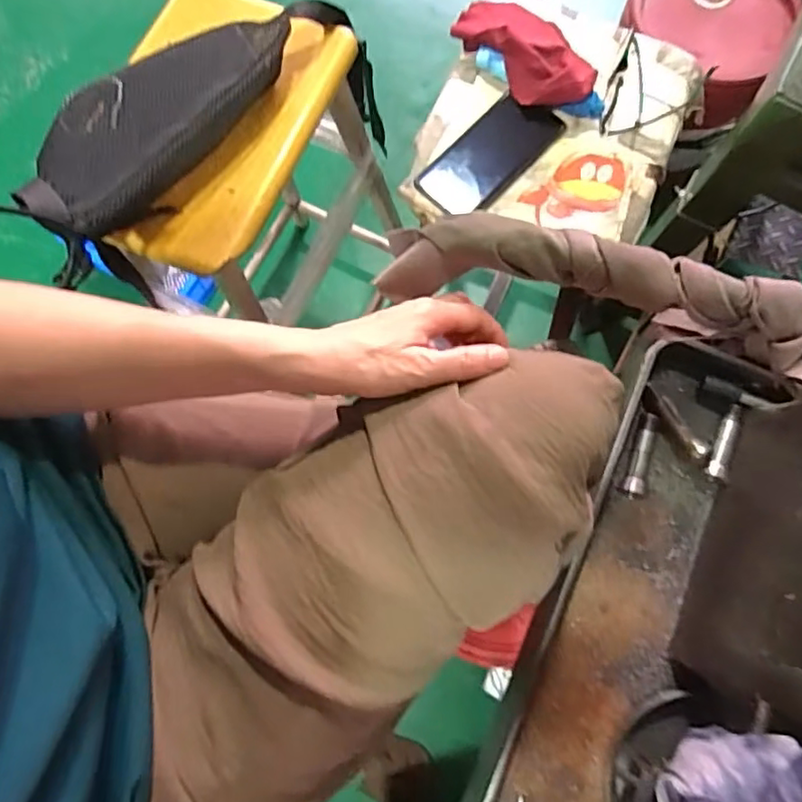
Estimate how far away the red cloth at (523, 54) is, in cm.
65.1
